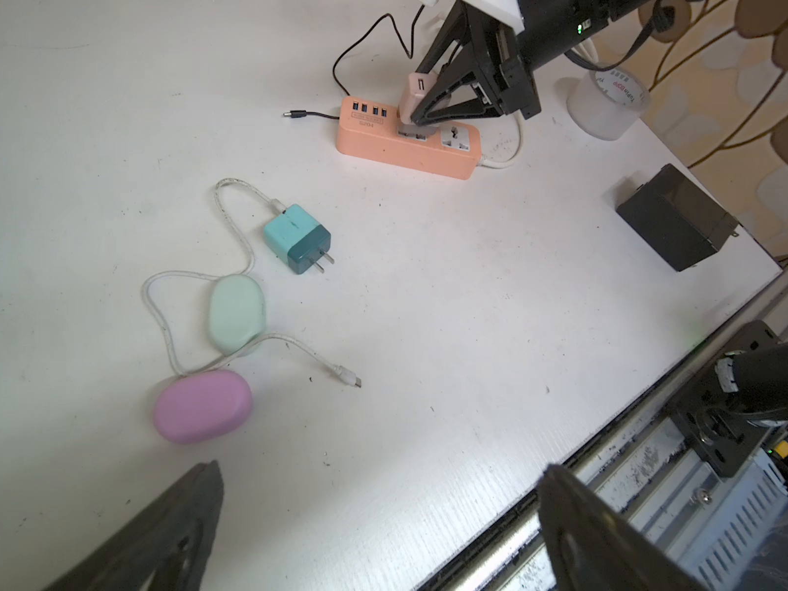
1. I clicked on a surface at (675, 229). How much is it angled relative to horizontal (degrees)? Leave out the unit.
87
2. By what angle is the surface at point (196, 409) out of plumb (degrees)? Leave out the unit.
87
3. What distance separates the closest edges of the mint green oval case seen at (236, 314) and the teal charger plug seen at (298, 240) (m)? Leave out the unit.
0.032
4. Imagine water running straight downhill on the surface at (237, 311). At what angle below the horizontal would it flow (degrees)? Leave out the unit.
2
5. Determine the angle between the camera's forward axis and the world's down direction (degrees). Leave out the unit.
28
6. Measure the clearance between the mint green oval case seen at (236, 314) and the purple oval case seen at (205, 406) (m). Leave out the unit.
0.014
